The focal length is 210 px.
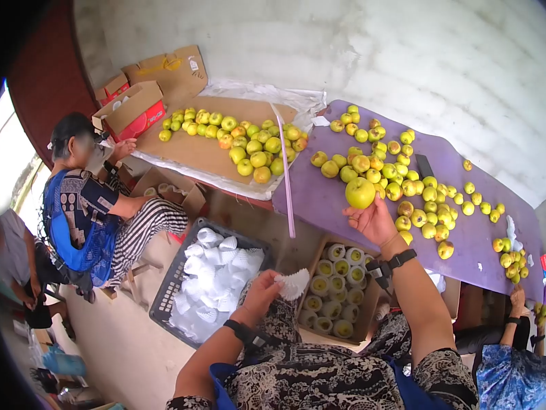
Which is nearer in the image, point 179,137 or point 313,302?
point 313,302

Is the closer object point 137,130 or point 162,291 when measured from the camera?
point 162,291

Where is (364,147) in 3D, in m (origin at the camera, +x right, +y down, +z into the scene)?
(0.418, -0.270, 0.879)

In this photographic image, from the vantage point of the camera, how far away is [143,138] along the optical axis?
3.332ft

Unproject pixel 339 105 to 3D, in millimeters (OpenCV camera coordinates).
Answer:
(367, -581, 1070)

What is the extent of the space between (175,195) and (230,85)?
0.83m

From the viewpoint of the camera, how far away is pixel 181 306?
27.84 inches

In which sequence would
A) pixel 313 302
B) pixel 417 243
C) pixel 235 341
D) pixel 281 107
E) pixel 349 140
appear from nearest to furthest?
pixel 235 341 < pixel 417 243 < pixel 313 302 < pixel 349 140 < pixel 281 107

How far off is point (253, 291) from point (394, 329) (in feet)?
1.43

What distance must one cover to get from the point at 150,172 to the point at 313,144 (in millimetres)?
964

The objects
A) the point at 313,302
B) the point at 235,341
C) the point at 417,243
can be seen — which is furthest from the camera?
the point at 313,302

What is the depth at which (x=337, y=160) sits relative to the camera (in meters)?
0.75

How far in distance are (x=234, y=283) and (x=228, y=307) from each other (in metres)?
0.10

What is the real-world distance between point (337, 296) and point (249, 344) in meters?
0.55

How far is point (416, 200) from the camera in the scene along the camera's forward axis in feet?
2.28

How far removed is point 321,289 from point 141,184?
44.59 inches

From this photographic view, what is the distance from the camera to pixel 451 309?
0.61 m

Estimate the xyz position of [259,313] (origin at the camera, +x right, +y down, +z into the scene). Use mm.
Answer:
(-36, 247, 436)

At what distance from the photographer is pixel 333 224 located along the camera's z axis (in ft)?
2.27

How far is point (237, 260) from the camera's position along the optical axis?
0.79 meters

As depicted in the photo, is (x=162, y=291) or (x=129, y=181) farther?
(x=129, y=181)

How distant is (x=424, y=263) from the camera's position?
0.56 meters

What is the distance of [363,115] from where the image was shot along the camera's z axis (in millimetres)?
964
